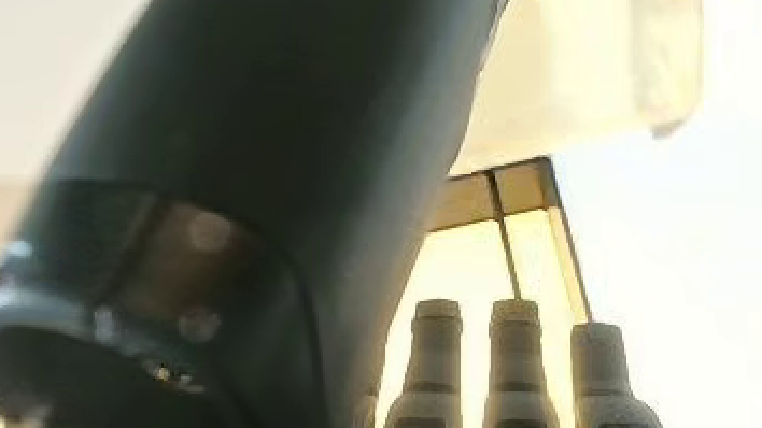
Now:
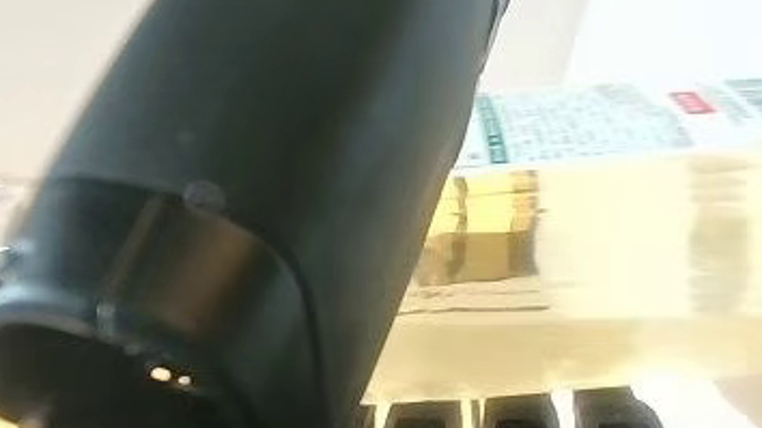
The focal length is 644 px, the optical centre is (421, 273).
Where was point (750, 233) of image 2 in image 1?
[599, 42]
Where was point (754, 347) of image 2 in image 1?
[618, 116]
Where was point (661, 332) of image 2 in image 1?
[557, 116]
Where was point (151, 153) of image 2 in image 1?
on the gripper
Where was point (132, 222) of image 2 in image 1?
on the gripper
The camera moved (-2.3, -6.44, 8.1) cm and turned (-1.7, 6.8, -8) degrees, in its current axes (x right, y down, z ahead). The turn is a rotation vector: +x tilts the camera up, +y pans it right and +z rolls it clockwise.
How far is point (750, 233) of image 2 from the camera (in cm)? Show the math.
In image 1: (599, 42)
Lens distortion: small
Without the rotation = (599, 42) rotated by (1.7, -6.8, 8) degrees = (551, 48)
Parallax in x = 551 - 750 = -199 px
Pixels from centre = 551 - 421 = 130 px
Depth = (focal length × move right - pixels from centre × move ahead) / parallax = (644 × (-2.3) - 130 × 8.1) / (-199) = (-1481.2 - 1053) / (-199) = -2534.2 / (-199) = 12.7 cm
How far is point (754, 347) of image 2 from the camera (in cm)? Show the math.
In image 1: (618, 116)
Lens distortion: small
Without the rotation = (618, 116) rotated by (1.7, -6.8, 8) degrees = (559, 124)
Parallax in y = 124 - 347 = -223 px
Pixels from centre = 124 - 273 = -149 px
Depth = (focal length × move down - pixels from centre × move ahead) / parallax = (644 × (-6.44) - (-149) × 8.1) / (-223) = (-4147.36 - (-1206.9)) / (-223) = -2940.46 / (-223) = 13.2 cm
